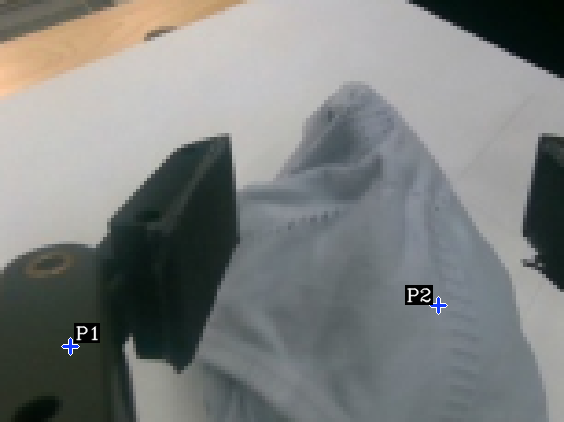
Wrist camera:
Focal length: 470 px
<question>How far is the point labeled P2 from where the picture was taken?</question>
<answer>It's 6.5 inches away.</answer>
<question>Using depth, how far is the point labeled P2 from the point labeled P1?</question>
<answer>Straight line: 5.3 inches.</answer>
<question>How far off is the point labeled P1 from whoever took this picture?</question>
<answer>2.4 inches, roughly.</answer>
